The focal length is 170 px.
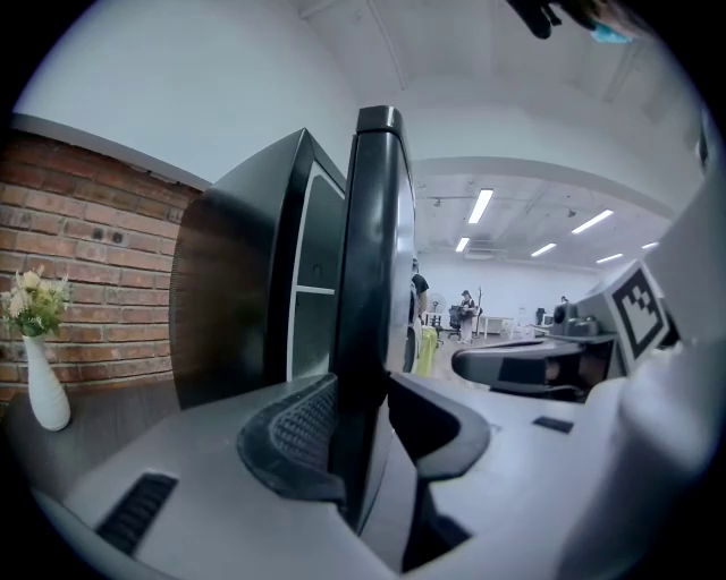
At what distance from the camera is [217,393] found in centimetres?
13.3

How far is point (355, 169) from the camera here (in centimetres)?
10.0

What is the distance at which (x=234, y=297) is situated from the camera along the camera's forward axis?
0.406 ft

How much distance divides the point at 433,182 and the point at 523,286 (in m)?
4.618

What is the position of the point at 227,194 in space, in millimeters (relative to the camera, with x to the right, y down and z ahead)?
(-153, -107, 149)

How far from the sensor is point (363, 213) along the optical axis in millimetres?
98

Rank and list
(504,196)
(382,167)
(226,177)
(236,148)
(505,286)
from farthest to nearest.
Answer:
1. (505,286)
2. (504,196)
3. (236,148)
4. (226,177)
5. (382,167)

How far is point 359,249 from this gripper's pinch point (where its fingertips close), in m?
0.078

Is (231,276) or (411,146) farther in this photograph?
(411,146)

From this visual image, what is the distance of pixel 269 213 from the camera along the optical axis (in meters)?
0.114

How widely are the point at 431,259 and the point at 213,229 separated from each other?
5.815m

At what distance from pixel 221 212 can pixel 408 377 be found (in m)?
0.235

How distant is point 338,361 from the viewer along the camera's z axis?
0.317 feet

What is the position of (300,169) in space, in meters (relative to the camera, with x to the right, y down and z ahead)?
(-0.052, -0.099, 0.120)

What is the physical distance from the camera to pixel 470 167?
1066 mm

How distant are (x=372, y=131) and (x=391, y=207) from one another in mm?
67

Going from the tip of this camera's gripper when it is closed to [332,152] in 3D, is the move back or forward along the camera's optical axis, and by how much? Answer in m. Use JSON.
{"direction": "forward", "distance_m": 0.904}

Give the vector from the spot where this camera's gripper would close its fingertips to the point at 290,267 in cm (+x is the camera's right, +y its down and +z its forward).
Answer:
(-6.4, -7.0, 1.6)

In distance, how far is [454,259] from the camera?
5.125m

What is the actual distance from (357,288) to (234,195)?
0.169 meters

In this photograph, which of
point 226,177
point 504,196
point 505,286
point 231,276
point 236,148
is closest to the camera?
point 231,276

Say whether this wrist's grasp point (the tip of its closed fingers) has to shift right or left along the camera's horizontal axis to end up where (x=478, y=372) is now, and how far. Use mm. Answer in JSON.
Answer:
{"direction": "right", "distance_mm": 83}

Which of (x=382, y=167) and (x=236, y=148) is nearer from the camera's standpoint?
(x=382, y=167)

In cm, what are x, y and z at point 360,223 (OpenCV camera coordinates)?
(-0.2, -3.9, 9.8)

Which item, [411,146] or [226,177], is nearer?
[226,177]

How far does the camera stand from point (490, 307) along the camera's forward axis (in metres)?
4.713

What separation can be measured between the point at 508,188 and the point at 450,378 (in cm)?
353.4
